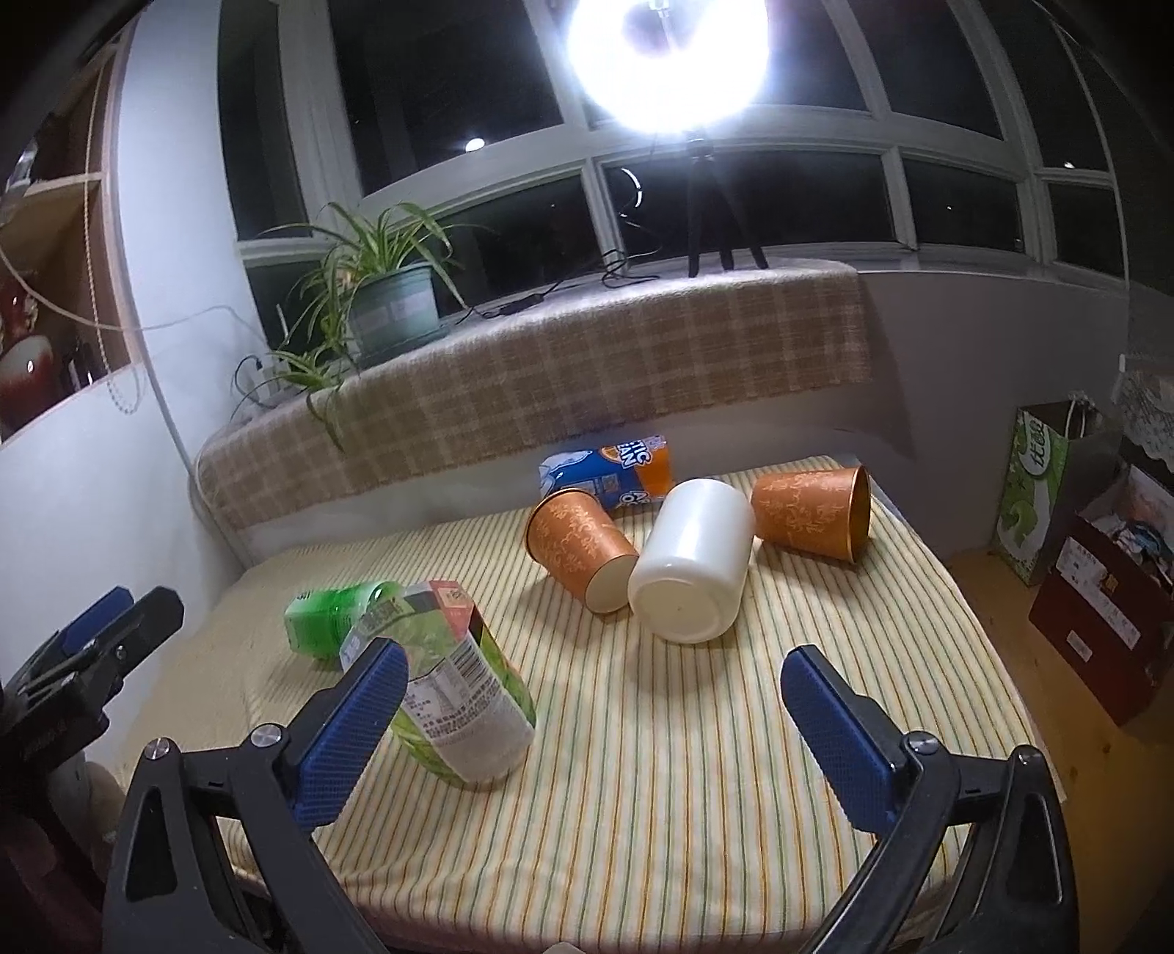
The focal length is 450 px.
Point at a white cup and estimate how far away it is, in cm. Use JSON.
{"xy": [687, 581], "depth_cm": 25.4}
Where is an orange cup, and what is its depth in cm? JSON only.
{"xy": [572, 538], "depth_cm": 32.5}
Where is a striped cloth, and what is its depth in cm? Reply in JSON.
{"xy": [670, 813], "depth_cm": 19.1}
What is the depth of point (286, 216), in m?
0.888
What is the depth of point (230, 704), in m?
0.305
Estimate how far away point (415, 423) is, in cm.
47.4
